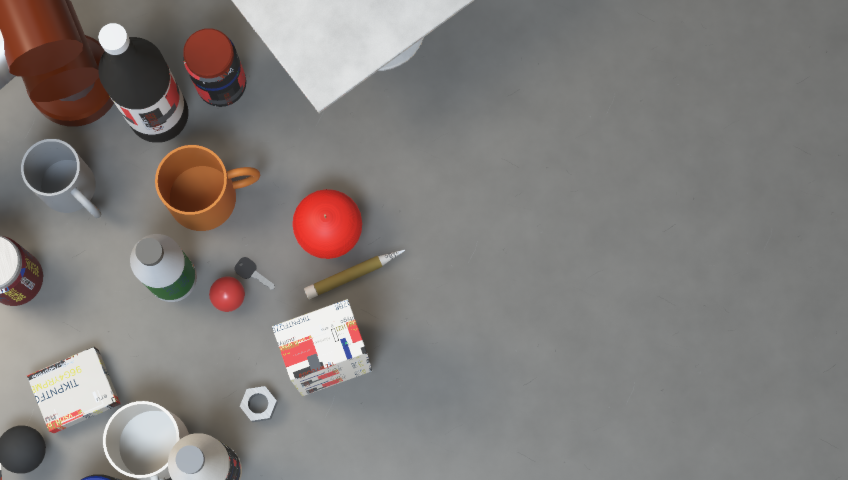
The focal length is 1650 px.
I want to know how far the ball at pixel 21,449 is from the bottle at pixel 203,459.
0.28 m

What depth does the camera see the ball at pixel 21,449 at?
1.92 m

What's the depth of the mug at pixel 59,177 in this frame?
2.04 m

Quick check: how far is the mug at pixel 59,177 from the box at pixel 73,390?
0.27 m

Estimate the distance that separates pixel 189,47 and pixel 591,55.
0.50 m

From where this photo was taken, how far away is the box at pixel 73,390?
1.96 m

